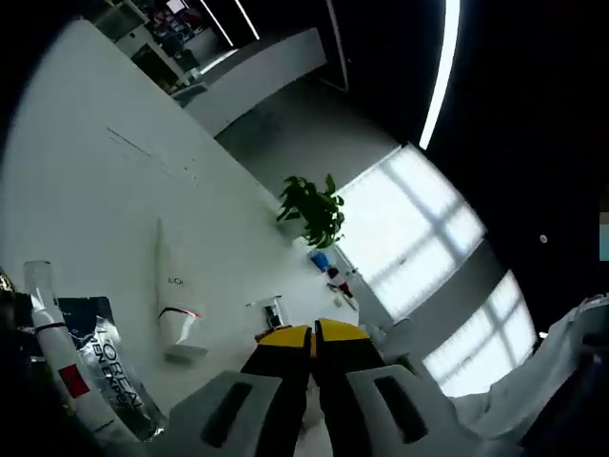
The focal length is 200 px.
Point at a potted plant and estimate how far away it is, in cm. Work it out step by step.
Position in the image: (311, 208)
Opposite edges: (310, 182), (310, 245)
Size in the image = 245 - 182 = 63 px
Actual size: about 31.8 cm
Depth = focal length * actual size / size in the image = 200 * 31.8 / 63 = 101.0 cm
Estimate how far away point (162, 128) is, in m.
0.37
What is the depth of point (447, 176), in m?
2.34
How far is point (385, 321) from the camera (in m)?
2.08
